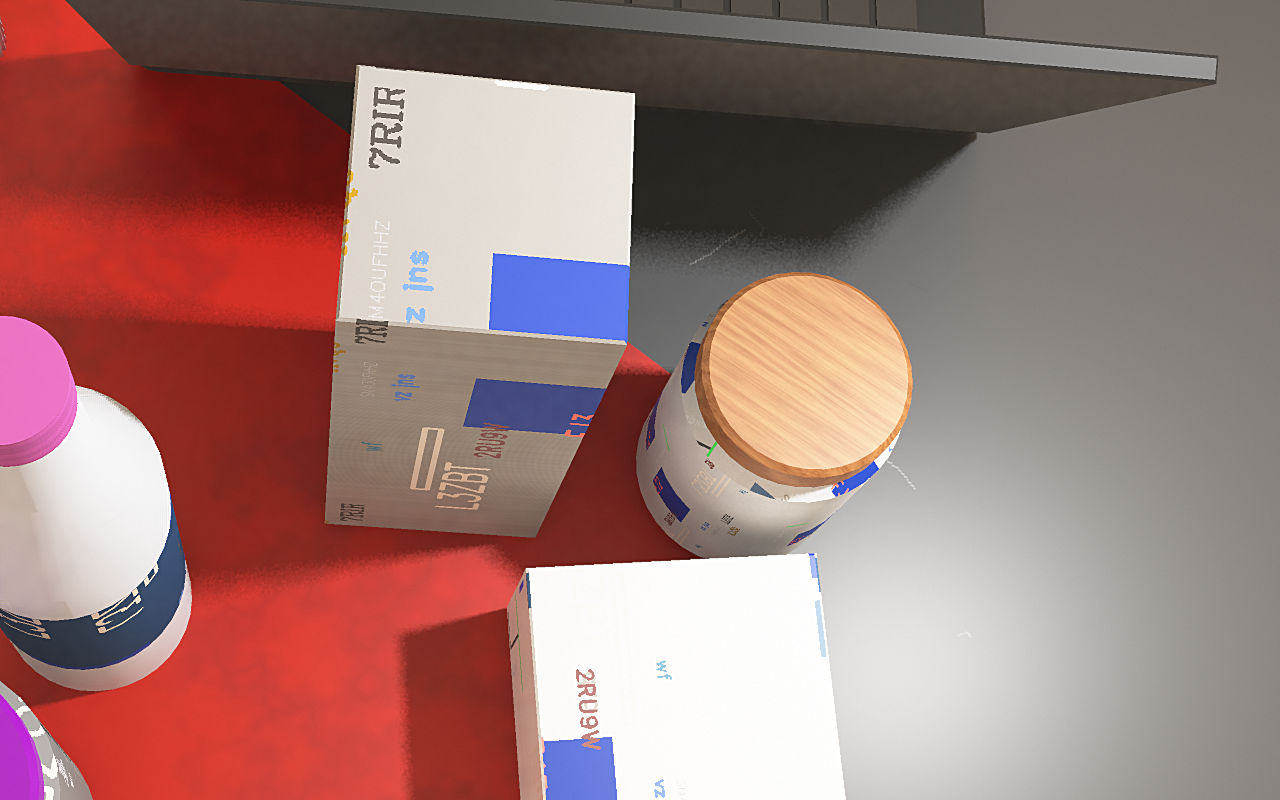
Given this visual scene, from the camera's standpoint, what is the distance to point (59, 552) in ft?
1.61

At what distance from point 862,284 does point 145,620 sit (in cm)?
29.6

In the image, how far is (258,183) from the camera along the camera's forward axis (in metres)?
0.70

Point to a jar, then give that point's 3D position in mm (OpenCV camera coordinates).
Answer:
(774, 417), at (40, 5, 585)

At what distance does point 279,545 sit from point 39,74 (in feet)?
0.64

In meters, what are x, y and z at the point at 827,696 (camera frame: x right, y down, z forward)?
(0.059, 0.093, 0.613)

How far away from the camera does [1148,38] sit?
0.78 meters

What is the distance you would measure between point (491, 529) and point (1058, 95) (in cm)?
23.5

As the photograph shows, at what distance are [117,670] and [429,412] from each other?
149 mm

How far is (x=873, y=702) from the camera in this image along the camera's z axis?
67.9 centimetres

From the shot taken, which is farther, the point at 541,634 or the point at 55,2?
the point at 55,2

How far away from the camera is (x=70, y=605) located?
514 millimetres

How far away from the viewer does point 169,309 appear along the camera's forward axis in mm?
679

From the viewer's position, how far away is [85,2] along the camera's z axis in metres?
0.54

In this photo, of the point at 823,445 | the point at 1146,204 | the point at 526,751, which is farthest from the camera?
the point at 1146,204

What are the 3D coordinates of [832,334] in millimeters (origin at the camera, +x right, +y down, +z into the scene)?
(59, -20, 596)

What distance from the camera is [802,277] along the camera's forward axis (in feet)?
1.97

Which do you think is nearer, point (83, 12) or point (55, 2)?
point (83, 12)
